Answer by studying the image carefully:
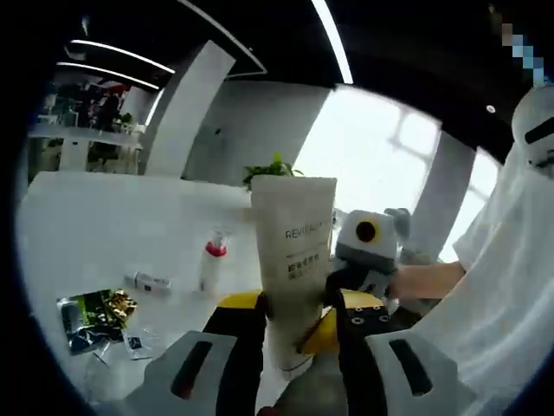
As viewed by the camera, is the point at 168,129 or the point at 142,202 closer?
the point at 142,202

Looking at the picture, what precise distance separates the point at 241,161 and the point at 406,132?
246.1 centimetres

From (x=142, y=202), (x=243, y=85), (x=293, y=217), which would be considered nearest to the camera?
(x=293, y=217)

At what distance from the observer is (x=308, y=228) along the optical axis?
3.59 inches

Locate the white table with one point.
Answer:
(104, 226)

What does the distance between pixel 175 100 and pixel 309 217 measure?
2.809 meters

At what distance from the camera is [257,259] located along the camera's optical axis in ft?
2.023

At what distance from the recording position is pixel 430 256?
1758mm

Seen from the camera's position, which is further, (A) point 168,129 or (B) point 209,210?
(A) point 168,129

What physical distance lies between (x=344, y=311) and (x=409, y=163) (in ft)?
7.943

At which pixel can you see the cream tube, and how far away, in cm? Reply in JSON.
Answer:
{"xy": [293, 261], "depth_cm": 9.2}

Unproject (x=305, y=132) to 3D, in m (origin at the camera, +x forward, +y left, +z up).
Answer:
(2.399, -0.139, 1.144)

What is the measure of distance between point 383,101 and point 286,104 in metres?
1.451

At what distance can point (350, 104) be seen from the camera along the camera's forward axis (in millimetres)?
2179

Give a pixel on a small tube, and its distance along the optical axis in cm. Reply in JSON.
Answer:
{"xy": [150, 282], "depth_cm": 26.3}

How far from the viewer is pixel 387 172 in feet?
6.730

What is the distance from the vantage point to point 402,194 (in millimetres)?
1989

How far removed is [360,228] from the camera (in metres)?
0.197

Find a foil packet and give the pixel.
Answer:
[95, 316]

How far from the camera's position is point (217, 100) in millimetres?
2906

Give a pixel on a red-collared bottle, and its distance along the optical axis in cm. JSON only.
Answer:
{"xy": [211, 261], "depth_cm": 32.7}

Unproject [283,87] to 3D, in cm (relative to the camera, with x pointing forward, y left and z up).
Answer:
(247.8, 19.2, 204.7)
